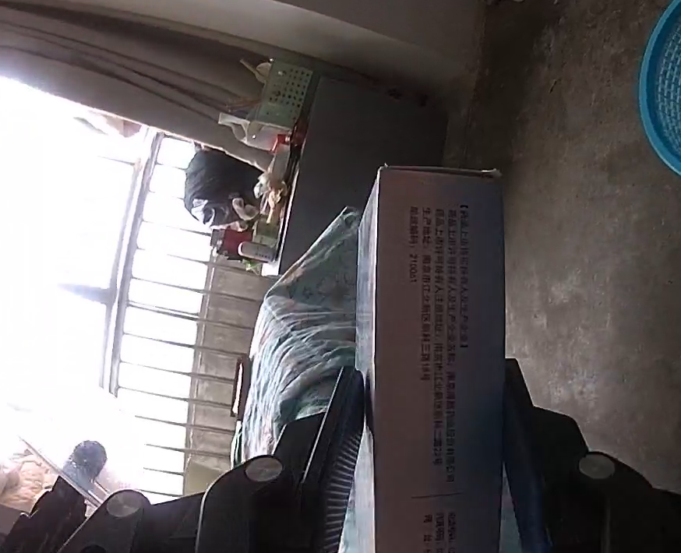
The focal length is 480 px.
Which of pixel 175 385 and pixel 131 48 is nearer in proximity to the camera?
pixel 131 48

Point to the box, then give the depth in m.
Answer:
[431,394], 0.096 m

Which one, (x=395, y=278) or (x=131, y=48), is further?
(x=131, y=48)

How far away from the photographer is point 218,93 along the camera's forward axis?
1.457m

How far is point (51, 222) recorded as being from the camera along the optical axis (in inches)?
95.88

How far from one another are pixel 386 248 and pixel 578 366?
0.741 metres

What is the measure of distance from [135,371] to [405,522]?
8.692 feet

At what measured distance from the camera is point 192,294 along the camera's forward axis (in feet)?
8.244

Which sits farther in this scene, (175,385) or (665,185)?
(175,385)

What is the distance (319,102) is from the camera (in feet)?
4.143

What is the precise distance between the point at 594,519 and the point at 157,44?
64.91 inches

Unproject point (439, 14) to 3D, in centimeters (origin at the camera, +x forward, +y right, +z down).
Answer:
(122.6, 26.3, -76.3)

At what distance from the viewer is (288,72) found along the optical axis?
4.227 feet

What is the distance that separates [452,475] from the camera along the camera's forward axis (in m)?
0.094

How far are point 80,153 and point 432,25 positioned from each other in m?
2.177

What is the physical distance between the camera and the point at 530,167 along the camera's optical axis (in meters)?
0.942

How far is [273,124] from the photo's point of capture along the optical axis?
131.2cm

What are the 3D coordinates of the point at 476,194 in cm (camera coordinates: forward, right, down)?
(10.3, 3.0, -1.8)
